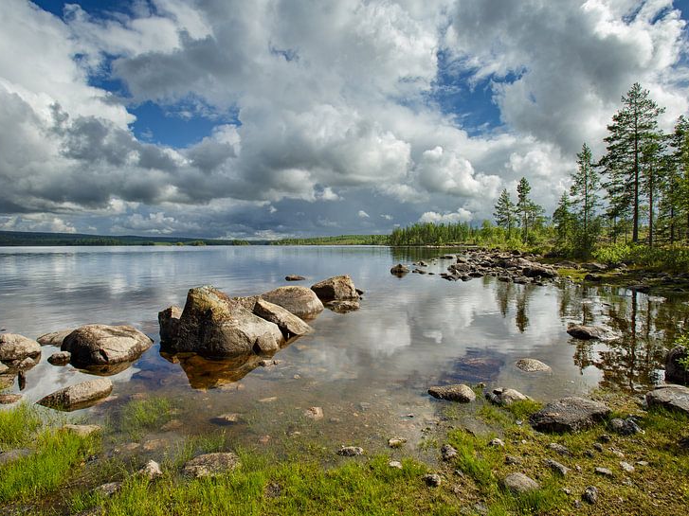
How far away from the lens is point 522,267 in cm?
5626

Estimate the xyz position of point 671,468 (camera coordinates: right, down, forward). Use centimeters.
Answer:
(656, 423, 672)

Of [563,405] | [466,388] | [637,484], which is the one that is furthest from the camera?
[466,388]

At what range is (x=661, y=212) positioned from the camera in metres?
57.6

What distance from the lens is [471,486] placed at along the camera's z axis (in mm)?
6701

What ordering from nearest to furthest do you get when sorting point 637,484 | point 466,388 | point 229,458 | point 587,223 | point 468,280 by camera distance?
1. point 637,484
2. point 229,458
3. point 466,388
4. point 468,280
5. point 587,223

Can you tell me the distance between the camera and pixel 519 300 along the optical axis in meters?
31.0

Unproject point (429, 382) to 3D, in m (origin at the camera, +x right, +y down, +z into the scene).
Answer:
(3.23, 4.74, 12.74)

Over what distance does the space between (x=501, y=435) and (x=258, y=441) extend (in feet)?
20.7

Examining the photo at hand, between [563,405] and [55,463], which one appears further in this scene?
[563,405]

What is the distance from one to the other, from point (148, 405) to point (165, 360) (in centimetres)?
565

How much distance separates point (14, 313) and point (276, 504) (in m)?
33.2

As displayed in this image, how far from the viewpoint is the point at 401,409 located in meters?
10.6

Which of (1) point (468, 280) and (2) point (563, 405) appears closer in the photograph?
(2) point (563, 405)

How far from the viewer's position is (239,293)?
128 feet

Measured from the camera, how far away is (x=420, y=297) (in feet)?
113

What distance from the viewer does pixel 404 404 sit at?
10.9m

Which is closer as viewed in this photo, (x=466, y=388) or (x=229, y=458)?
(x=229, y=458)

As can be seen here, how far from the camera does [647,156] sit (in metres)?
52.2

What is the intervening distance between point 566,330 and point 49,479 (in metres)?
23.1

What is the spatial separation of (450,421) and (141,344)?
15885 millimetres

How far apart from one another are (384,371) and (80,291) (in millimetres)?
42500

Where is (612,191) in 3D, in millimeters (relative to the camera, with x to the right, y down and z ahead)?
(46253, -11345, 57948)
